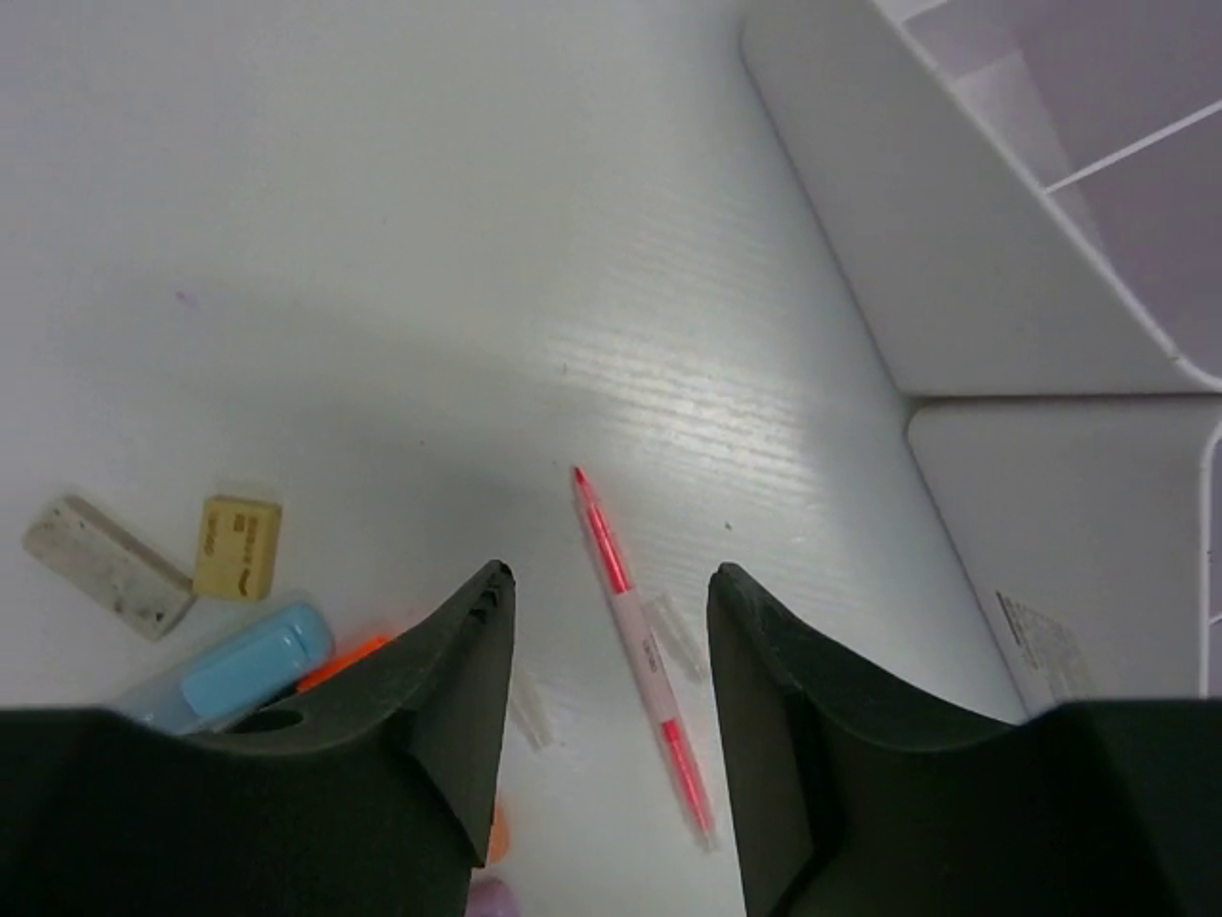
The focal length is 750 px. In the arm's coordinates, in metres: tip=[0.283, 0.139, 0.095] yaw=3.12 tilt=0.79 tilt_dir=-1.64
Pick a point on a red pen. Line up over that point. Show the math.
Red pen: at (655, 688)
Spot straight below the gripper: (597, 516)
Error right in the picture ~ 0.020 m
Error up in the picture ~ -0.061 m
Picture right, in the arm's axes = (cos(yaw), sin(yaw)) = (cos(3.12), sin(3.12)) = (-1.000, 0.022)
Picture up, in the arm's axes = (-sin(yaw), cos(yaw)) = (-0.022, -1.000)
Move = error right * picture right + error up * picture up = 0.020 * (-1.000, 0.022) + (-0.061) * (-0.022, -1.000) = (-0.019, 0.061) m
New position = tip + move = (0.283, 0.139) + (-0.019, 0.061) = (0.264, 0.200) m
Distance to move = sqrt((-0.019)**2 + 0.061**2) = 0.064 m
Lined up to begin with (within 0.02 m)? 0.064 >= 0.02, so no
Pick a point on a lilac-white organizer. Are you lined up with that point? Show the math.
Lilac-white organizer: at (1007, 161)
Spot straight below the gripper: (597, 516)
Error right in the picture ~ 0.083 m
Error up in the picture ~ 0.085 m
Picture right, in the arm's axes = (cos(yaw), sin(yaw)) = (cos(3.12), sin(3.12)) = (-1.000, 0.022)
Picture up, in the arm's axes = (-sin(yaw), cos(yaw)) = (-0.022, -1.000)
Move = error right * picture right + error up * picture up = 0.083 * (-1.000, 0.022) + 0.085 * (-0.022, -1.000) = (-0.085, -0.083) m
New position = tip + move = (0.283, 0.139) + (-0.085, -0.083) = (0.198, 0.056) m
Distance to move = sqrt((-0.085)**2 + (-0.083)**2) = 0.119 m
Lined up (within 0.02 m)? 0.119 >= 0.02, so no
